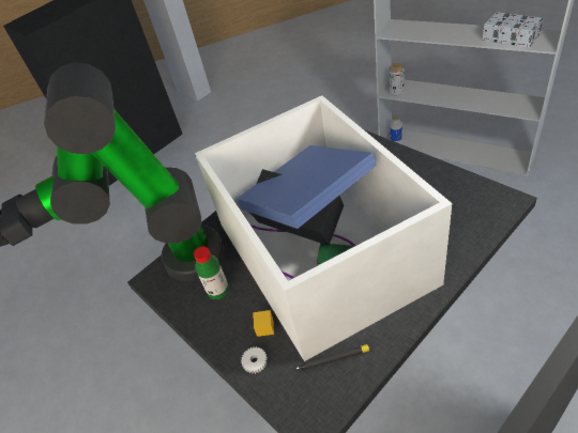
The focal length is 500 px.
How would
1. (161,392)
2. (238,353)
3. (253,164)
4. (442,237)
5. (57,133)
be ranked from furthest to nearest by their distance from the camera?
(161,392) → (253,164) → (238,353) → (442,237) → (57,133)

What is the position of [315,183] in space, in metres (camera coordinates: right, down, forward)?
(0.046, -0.059, 0.886)

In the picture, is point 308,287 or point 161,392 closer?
point 308,287

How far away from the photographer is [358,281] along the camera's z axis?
0.81 meters

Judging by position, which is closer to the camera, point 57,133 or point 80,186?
point 57,133

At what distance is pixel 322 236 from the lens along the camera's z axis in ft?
3.07

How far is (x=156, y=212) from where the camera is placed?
90.4 cm

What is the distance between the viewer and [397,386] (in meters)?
1.73

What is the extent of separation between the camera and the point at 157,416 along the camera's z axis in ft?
5.83

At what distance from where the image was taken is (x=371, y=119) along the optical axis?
9.059 ft

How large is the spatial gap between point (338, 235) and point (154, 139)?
2020mm

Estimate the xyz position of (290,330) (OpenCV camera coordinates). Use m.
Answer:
(0.002, 0.201, 0.876)

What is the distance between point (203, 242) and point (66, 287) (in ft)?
4.99

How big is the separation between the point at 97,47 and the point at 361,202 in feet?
5.97

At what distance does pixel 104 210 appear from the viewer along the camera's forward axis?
36.30 inches

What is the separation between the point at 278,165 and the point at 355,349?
437 mm

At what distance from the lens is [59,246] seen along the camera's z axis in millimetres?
2461

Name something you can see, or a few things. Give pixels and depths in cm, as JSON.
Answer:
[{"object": "gear", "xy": [256, 365], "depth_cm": 89.0}, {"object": "bottle", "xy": [211, 274], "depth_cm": 95.4}, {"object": "box", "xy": [306, 184], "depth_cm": 89.5}, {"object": "block", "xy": [263, 323], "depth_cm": 92.0}]
